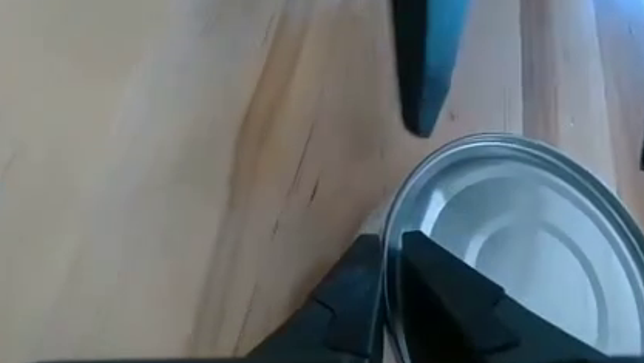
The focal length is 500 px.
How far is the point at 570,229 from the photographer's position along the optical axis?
4.98 inches

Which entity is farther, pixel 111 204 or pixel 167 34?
pixel 167 34

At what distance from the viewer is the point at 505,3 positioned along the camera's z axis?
7.27 inches

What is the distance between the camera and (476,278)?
8.0 cm

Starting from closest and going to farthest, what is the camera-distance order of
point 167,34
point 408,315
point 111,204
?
point 408,315 → point 111,204 → point 167,34

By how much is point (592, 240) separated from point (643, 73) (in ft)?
0.36

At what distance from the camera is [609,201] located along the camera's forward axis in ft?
0.43

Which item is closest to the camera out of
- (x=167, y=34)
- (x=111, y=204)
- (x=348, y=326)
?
(x=348, y=326)

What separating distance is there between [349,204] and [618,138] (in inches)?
4.43

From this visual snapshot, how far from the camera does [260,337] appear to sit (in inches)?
4.45

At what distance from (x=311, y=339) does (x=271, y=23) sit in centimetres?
10.6

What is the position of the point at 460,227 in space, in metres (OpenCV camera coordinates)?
(0.033, 0.011, 0.118)

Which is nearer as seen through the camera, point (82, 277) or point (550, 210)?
point (82, 277)

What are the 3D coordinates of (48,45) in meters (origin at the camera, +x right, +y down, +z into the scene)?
(-0.065, -0.033, 0.122)

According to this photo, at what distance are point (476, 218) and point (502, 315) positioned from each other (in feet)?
0.18

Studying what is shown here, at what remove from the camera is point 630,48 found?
20.0 centimetres

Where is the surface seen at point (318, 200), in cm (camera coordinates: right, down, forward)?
(-0.1, 0.5, 13.0)

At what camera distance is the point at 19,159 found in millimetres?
111

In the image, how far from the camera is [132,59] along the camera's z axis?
0.419 ft

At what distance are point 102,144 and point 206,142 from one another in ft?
0.08

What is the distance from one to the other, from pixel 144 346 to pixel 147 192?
3.4 cm

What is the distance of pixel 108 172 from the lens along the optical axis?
11.6 cm

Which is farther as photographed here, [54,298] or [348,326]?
[54,298]
